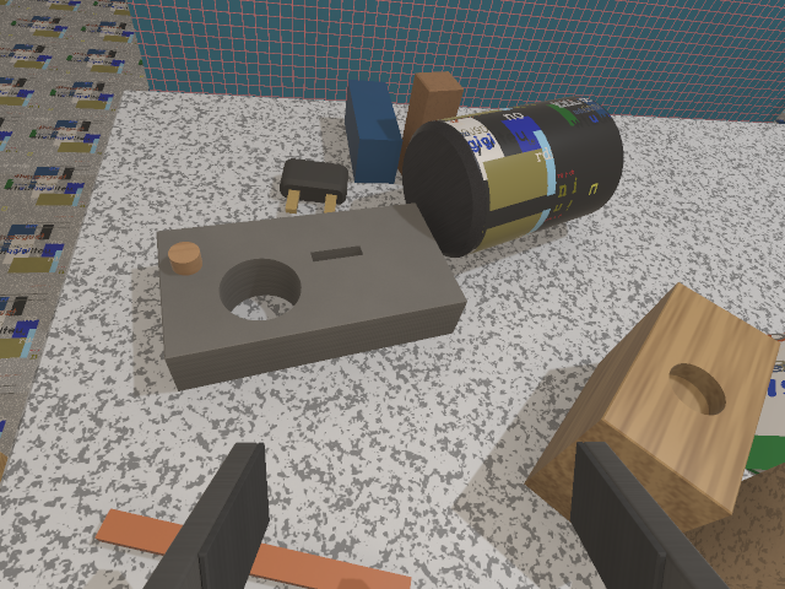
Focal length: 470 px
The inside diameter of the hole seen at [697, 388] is 2.0cm.
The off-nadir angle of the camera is 40°.
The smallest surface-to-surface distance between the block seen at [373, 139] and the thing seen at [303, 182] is 0.6cm.
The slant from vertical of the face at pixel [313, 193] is 2°.
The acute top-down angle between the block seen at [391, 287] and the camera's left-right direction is 19°.
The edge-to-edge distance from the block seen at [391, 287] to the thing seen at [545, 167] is 0.6cm.
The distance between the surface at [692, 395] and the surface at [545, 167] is 12.7cm.
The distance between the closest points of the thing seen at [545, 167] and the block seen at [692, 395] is 7.4cm.
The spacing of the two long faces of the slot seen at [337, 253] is 0.6cm.
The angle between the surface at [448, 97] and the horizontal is 90°.
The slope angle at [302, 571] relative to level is 0°.
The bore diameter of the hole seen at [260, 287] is 3.5cm.
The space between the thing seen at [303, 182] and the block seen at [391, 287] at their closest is 1.7cm.
